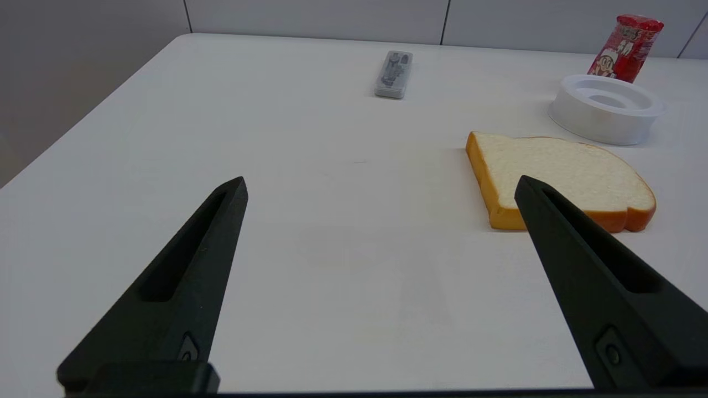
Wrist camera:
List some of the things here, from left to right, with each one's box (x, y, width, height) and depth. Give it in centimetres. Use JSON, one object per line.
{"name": "gray remote control", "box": [374, 50, 39, 48], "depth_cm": 42.9}
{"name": "bread slice", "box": [466, 132, 190, 100], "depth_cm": 28.2}

